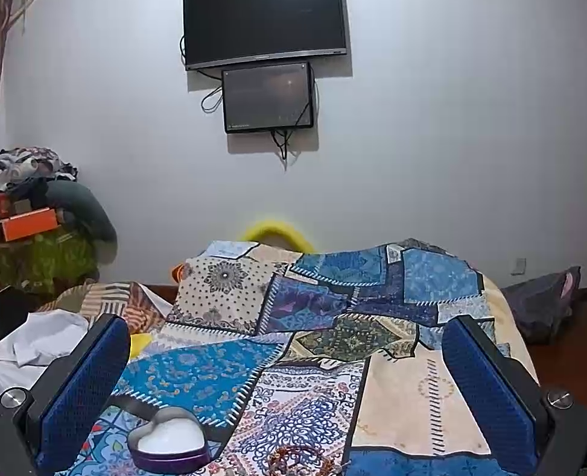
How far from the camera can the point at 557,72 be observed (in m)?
1.356

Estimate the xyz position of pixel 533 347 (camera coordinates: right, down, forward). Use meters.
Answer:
(1.095, 0.516, 1.402)

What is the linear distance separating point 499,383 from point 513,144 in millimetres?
1786

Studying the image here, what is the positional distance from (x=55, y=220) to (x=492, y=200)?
206.6 cm

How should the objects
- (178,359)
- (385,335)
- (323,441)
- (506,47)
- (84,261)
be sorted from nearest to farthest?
(323,441) → (178,359) → (385,335) → (506,47) → (84,261)

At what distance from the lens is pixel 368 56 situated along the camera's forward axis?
1.479 meters

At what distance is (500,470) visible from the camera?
0.288m

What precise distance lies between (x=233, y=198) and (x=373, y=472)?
1531mm

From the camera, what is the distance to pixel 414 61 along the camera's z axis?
4.788ft

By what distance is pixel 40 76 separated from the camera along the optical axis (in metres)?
1.670

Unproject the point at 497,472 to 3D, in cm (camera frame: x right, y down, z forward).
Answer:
(21.1, 24.5, 28.7)

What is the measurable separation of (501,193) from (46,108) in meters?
2.487

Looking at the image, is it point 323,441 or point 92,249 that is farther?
point 92,249

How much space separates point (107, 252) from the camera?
1907mm

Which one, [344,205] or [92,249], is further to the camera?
[92,249]

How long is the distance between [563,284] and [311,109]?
139.7 cm

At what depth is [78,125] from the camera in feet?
5.654

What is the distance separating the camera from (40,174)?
151.8 centimetres

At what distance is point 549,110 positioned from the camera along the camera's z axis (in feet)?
4.657

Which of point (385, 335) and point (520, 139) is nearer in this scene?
point (385, 335)

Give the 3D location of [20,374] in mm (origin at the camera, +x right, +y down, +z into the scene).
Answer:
(-660, 348, 688)

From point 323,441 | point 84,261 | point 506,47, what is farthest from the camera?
point 84,261

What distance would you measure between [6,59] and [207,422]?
2510 mm
